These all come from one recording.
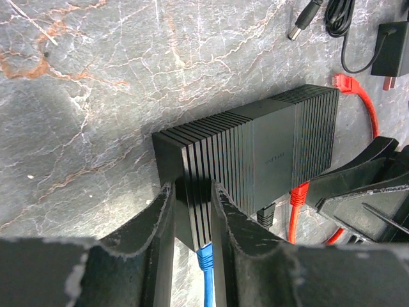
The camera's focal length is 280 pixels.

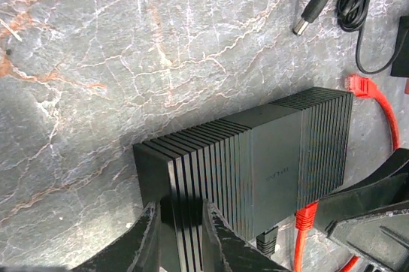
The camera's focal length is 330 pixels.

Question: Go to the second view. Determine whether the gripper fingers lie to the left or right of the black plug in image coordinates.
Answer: left

